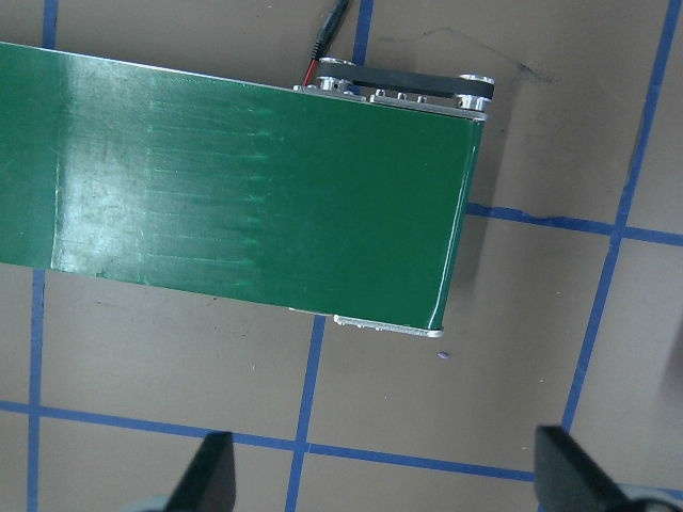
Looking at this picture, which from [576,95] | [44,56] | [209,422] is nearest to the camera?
[44,56]

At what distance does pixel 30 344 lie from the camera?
43.6cm

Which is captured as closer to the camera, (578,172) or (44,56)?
(44,56)

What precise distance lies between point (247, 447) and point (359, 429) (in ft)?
0.346

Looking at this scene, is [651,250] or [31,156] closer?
[31,156]

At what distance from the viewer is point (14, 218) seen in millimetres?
342

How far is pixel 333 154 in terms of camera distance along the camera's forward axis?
33.4 cm

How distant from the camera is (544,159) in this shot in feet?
1.329

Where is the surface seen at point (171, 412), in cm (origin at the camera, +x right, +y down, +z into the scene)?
(-16.0, 14.3, 45.0)

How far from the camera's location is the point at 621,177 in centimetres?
40.9

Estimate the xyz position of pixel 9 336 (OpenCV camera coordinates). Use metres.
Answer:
(-0.298, 0.072, 0.435)

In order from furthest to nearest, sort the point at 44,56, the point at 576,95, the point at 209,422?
the point at 209,422 > the point at 576,95 > the point at 44,56

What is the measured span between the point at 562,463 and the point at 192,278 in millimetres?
280

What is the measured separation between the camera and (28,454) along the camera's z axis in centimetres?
45.9

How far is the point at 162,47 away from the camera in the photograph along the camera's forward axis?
0.386 meters

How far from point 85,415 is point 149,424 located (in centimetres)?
5.9

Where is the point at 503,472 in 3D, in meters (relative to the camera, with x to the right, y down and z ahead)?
(0.148, 0.205, 0.465)

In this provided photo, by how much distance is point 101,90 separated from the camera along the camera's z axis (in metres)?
0.328

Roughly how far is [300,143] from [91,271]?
174mm

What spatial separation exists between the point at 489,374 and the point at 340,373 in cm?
13.4

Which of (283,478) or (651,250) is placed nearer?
(651,250)

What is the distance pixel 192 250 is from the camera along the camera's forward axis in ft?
1.137

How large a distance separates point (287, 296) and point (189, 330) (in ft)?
0.433
